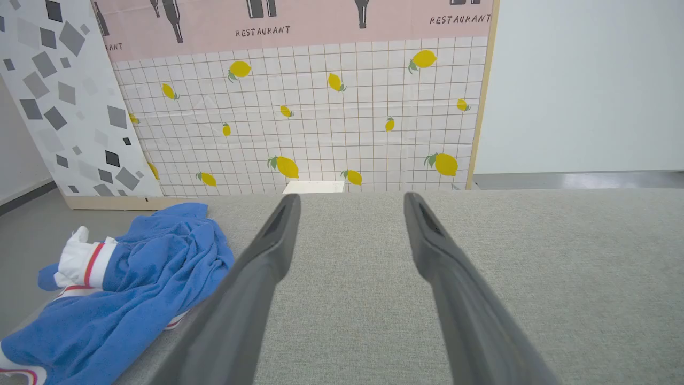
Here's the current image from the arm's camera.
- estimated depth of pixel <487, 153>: 1.096 meters
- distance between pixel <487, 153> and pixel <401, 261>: 0.998 meters
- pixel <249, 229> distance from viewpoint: 0.383 meters
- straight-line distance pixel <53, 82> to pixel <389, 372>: 1.441 meters
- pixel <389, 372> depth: 0.197 meters
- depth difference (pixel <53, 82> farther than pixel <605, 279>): 0.688 meters
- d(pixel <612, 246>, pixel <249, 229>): 0.462 meters
